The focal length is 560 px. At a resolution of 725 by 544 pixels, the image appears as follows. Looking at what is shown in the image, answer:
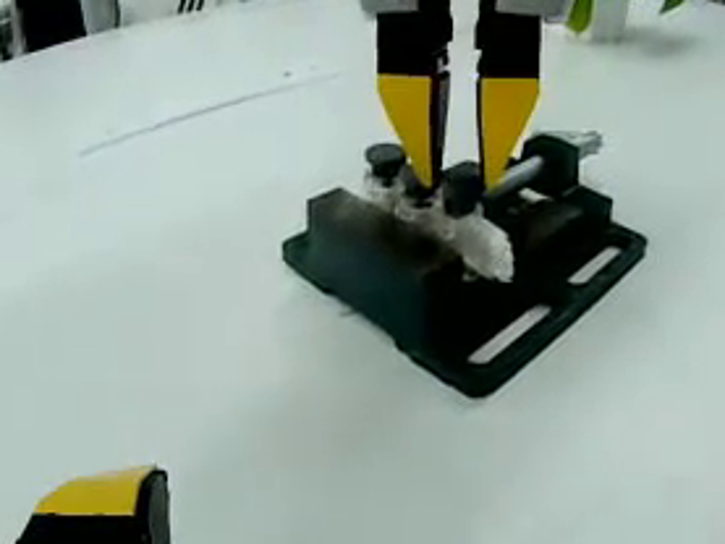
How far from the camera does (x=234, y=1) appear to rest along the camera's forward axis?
1.078m

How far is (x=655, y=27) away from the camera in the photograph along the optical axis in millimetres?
896

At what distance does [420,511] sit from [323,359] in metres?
0.080

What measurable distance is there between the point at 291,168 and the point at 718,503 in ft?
1.061

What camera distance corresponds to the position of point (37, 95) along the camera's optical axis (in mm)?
599

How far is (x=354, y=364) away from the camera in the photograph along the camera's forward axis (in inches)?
8.85

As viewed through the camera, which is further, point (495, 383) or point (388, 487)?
point (495, 383)

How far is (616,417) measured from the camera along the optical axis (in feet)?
0.627

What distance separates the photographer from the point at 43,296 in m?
0.269

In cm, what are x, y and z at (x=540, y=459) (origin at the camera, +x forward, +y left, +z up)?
(18.0, -6.0, -6.7)

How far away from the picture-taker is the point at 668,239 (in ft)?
0.946

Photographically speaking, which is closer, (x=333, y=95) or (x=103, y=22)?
(x=333, y=95)

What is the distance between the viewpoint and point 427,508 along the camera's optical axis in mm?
169

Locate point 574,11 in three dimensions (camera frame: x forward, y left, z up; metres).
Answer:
(0.677, -0.286, 0.369)

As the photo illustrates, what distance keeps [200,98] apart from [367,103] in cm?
17.5

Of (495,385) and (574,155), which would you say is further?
(574,155)

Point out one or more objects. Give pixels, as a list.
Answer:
- clear glass vial [477,236]

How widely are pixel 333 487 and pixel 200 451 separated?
0.052 metres
